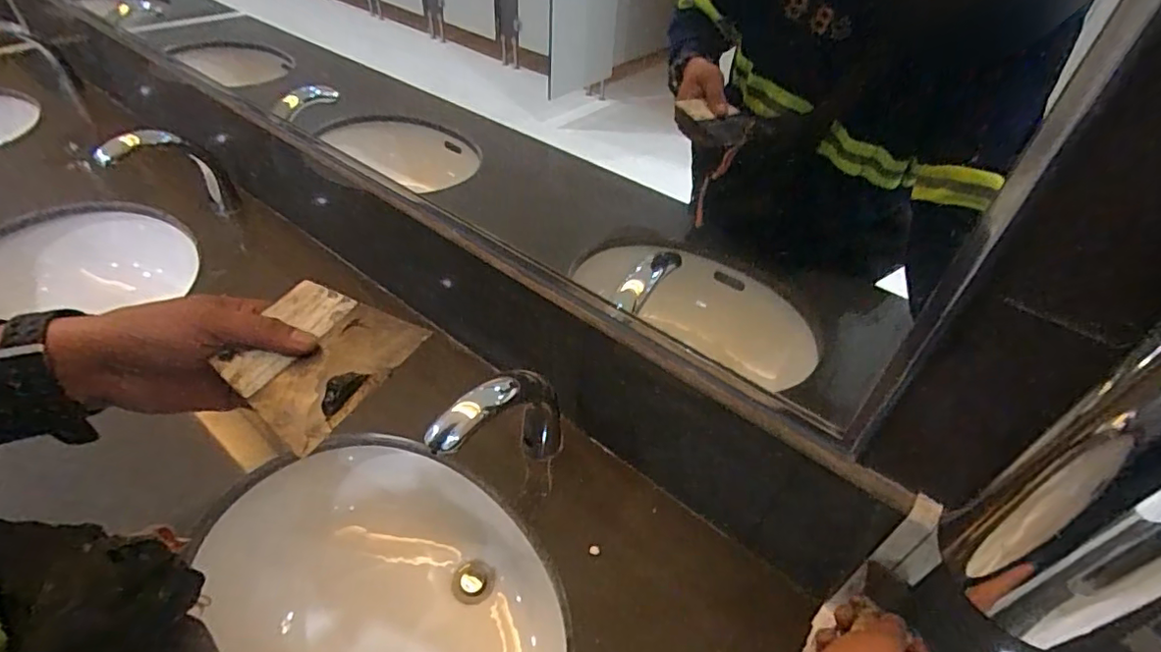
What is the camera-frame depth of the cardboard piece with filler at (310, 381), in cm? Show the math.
Opposite edges: (294, 454), (425, 328)
True size across the line of sight ≈ 11.9 cm
Size in pixels = √((425 - 294)² + (454 - 328)²) = 182 px
Focal length ≈ 550 px
Depth = focal length · true size / size in pixels = 550 · 11.9 / 182 = 36.0 cm
